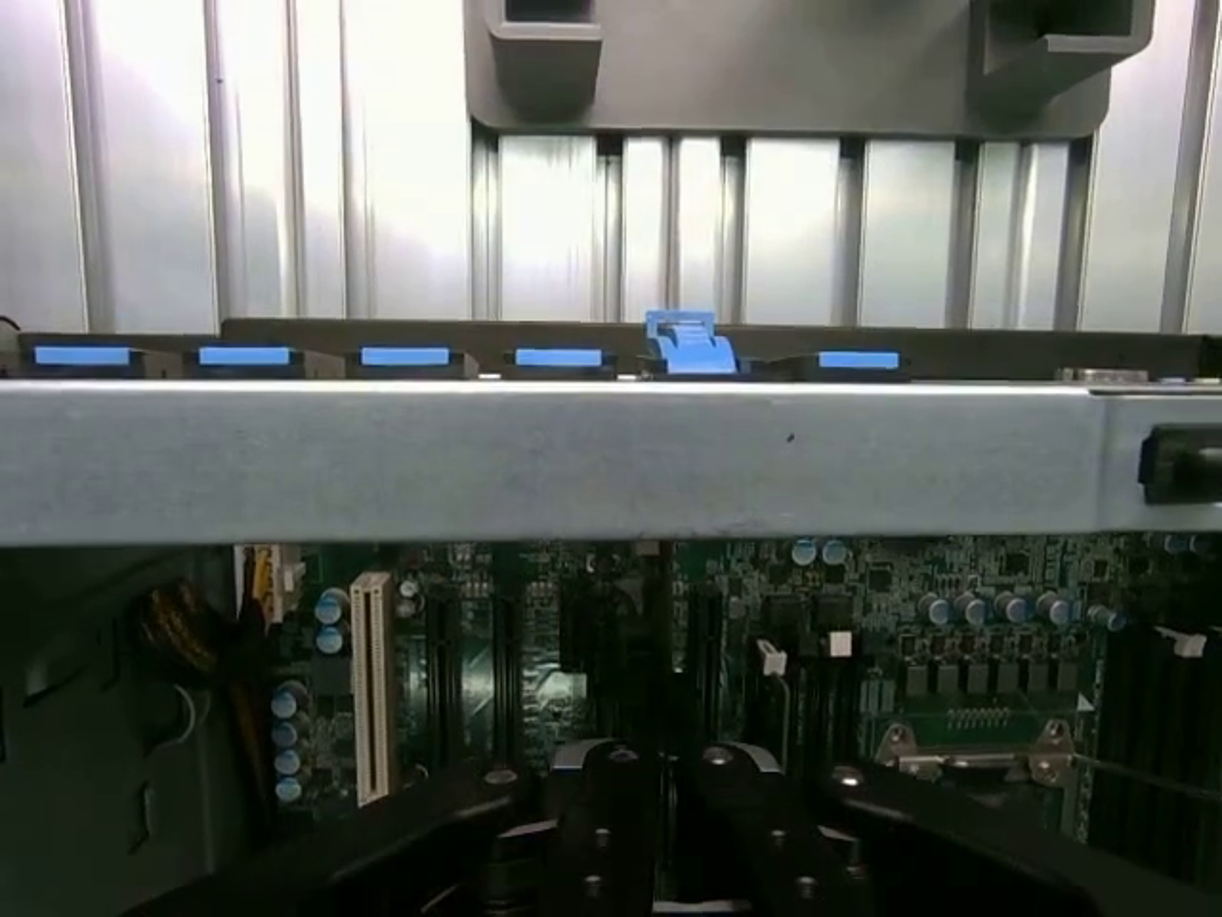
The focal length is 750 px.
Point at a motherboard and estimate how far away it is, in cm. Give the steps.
Pixel: (940, 660)
Edge pixels: (270, 686), (1102, 686)
Apparent size = 1102 − 270 = 832 px
Real size ≈ 27.4 cm
Distance from the camera = focal length × real size / apparent size = 750 × 27.4 / 832 = 24.7 cm
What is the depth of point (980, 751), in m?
0.251
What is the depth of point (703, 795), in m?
0.101
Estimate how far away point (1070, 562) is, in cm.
24.7
